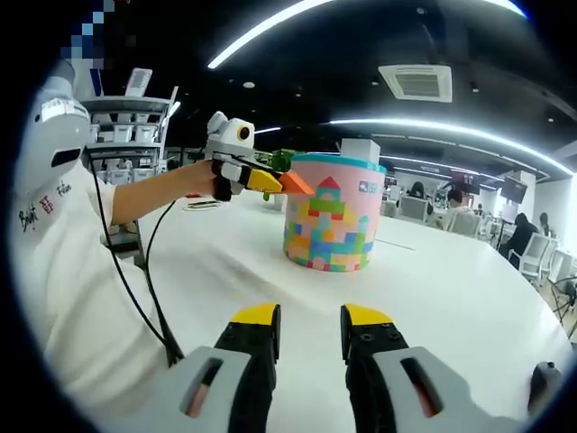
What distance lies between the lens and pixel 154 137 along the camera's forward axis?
1781 millimetres

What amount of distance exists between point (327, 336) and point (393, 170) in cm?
594.3

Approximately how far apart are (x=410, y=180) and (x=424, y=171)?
21.80 inches

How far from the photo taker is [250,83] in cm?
271.8

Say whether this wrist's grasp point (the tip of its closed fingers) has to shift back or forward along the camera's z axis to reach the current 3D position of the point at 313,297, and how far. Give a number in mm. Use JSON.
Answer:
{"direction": "forward", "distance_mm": 122}

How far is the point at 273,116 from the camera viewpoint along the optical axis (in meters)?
4.352

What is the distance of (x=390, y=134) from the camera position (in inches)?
178.07

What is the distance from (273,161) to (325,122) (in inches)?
168.83

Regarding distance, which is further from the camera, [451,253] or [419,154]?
[419,154]

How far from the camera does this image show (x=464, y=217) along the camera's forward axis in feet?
5.507

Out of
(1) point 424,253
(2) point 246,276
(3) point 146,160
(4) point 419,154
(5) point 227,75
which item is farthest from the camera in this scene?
(4) point 419,154

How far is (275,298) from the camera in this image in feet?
0.781

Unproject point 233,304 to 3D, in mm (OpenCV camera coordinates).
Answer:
(-86, 106, 209)

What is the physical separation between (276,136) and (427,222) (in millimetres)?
4675

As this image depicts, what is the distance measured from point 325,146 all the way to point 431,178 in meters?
3.407

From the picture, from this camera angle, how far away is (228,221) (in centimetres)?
60.1

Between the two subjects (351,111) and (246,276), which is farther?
(351,111)

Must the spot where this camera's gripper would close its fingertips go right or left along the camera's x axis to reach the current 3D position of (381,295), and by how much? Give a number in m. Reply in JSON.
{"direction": "right", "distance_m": 0.113}

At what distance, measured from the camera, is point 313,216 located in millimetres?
324

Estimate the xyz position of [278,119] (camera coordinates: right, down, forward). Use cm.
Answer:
(-65.5, -266.8, 451.4)

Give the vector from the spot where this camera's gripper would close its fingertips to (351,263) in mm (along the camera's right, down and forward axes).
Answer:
(79, 27, 210)

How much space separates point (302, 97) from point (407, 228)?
11.409 ft

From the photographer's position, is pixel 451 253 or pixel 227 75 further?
pixel 227 75

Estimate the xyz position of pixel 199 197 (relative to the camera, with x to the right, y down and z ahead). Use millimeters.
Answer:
(-669, -146, 1093)

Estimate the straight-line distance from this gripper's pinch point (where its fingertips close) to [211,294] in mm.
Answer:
167

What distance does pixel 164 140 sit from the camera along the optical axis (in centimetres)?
163.2

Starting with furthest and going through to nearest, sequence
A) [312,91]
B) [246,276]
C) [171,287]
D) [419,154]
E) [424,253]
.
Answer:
[419,154]
[312,91]
[424,253]
[246,276]
[171,287]
